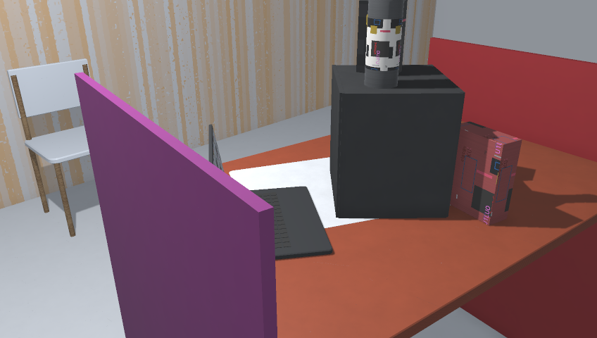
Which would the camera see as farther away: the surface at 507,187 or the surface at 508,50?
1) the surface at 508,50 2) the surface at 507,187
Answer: 1
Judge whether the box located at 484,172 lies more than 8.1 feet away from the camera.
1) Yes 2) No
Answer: 2
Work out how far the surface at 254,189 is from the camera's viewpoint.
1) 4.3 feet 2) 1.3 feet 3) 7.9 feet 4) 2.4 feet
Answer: 1
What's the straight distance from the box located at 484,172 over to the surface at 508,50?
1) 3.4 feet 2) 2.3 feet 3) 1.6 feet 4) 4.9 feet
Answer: 2
